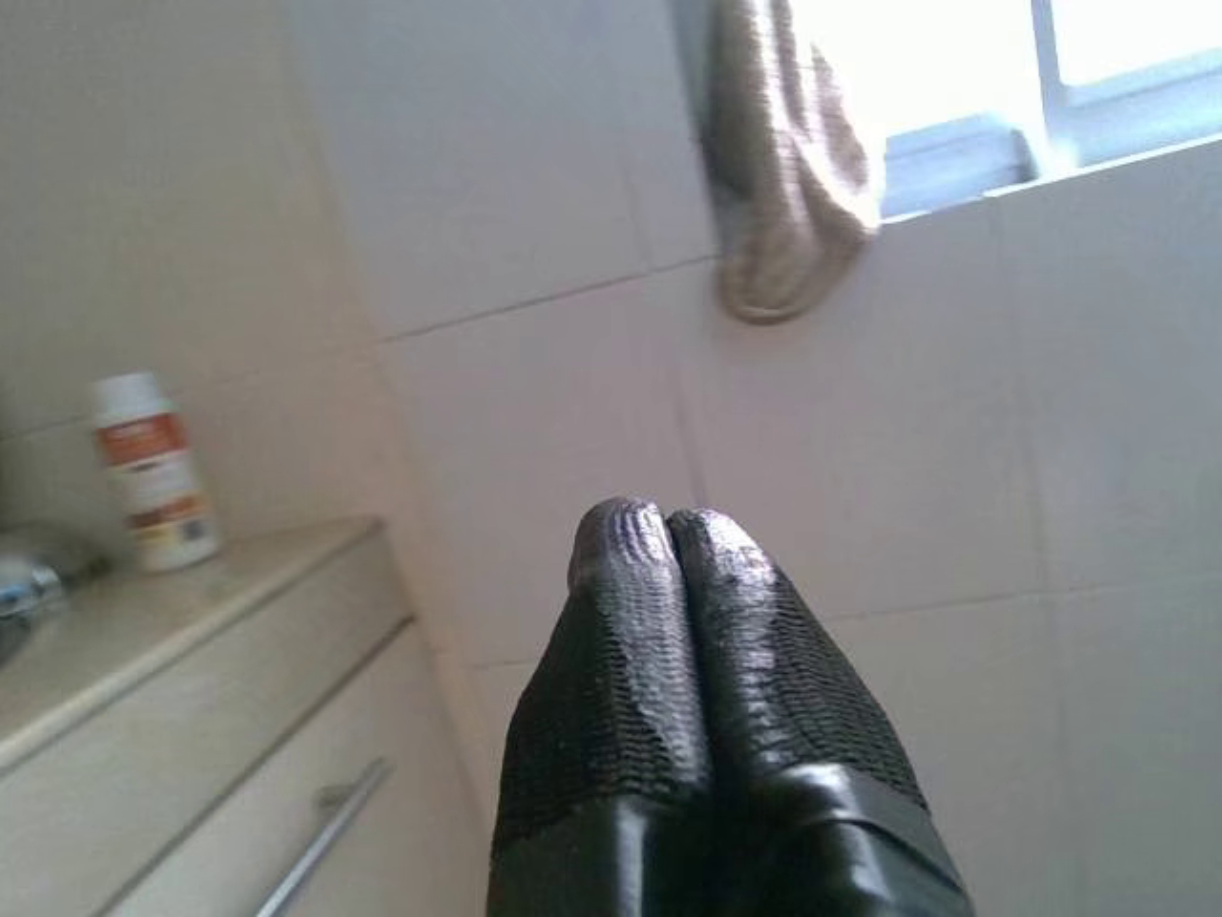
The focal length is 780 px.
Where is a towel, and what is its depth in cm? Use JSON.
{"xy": [791, 151], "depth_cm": 42.2}
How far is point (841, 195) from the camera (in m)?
0.432
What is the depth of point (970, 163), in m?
0.500
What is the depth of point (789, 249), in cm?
42.3
